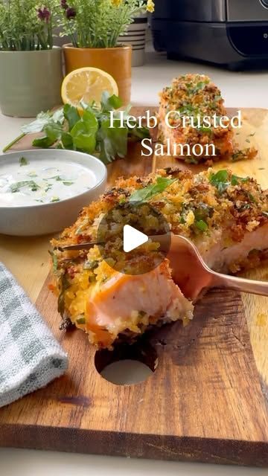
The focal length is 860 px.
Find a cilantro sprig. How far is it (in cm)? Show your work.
Location: (87, 129)
Edge pixels: (23, 128), (148, 131)
Span in the image = sqrt((148 - 23)^2 + (131 - 128)^2) = 125 px
Real span: about 13.0 cm
Depth = focal length * real span / span in the image = 860 * 13.0 / 125 = 89.4 cm
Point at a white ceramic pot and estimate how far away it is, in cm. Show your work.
Location: (137, 39)
Edge pixels: (135, 65), (138, 16)
Span in the image = sqrt((138 - 135)^2 + (65 - 16)^2) = 49 px
Real span: about 7.6 cm
Depth = focal length * real span / span in the image = 860 * 7.6 / 49 = 133.4 cm
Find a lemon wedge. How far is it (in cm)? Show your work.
Location: (87, 86)
Edge pixels: (61, 91), (115, 80)
Span in the image = sqrt((115 - 61)^2 + (91 - 80)^2) = 55 px
Real span: about 6.3 cm
Depth = focal length * real span / span in the image = 860 * 6.3 / 55 = 98.5 cm
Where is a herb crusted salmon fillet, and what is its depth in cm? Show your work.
Location: (196, 122)
Edge pixels: (171, 83), (225, 158)
Span in the image = sqrt((225 - 171)^2 + (158 - 83)^2) = 92 px
Real span: about 9.8 cm
Depth = focal length * real span / span in the image = 860 * 9.8 / 92 = 91.6 cm
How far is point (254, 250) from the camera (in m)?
0.689
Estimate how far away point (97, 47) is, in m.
1.050
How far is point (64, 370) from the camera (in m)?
0.589
